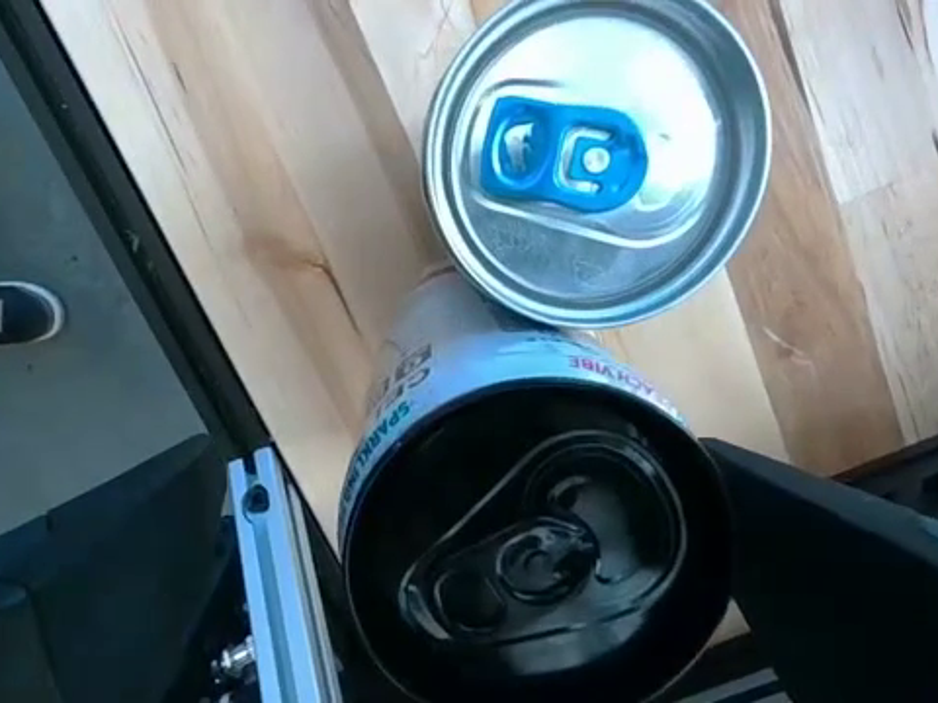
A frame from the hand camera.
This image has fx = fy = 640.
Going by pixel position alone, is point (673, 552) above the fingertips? no
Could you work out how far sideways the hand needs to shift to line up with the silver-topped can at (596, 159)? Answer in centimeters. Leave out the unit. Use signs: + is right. +1.8
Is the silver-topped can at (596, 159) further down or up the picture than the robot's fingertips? up
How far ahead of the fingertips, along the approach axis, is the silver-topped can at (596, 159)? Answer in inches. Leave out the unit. 0.2
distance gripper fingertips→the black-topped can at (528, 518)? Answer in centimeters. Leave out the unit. 2.3
